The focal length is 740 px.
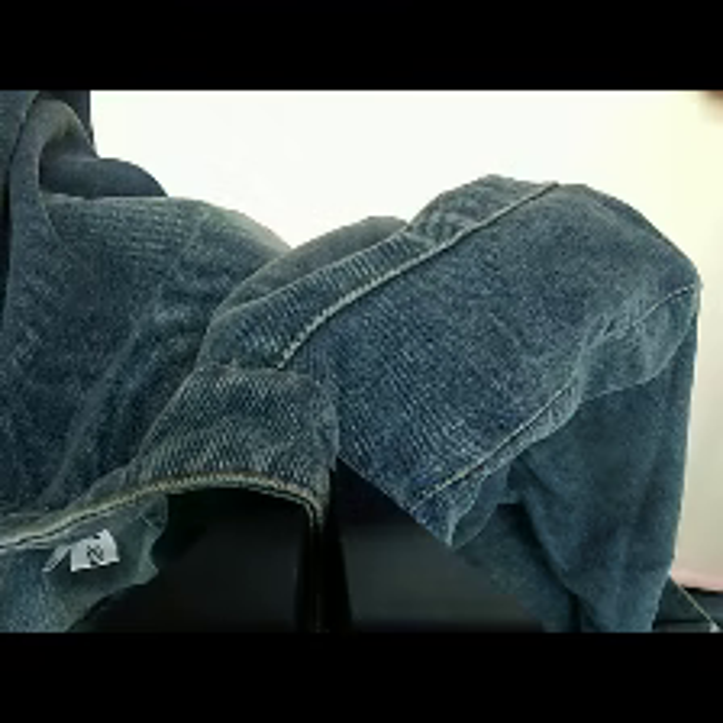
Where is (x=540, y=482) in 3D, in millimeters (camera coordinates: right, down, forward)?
(125, 45, 410)

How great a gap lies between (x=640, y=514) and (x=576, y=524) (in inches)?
1.31

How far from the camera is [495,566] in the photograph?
43.4cm

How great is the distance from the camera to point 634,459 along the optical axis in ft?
1.267

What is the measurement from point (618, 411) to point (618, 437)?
1.4 cm

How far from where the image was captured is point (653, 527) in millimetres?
393

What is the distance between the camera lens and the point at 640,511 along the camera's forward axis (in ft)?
1.292

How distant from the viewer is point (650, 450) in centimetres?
38.1

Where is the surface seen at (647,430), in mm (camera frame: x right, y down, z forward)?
(170, 15, 378)

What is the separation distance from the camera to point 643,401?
374mm

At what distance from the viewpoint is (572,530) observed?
16.09 inches

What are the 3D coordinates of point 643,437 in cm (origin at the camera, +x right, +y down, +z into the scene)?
(16.9, 1.9, 38.0)

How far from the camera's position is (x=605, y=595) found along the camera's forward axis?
404 millimetres

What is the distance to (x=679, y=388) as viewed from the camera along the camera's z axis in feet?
1.193
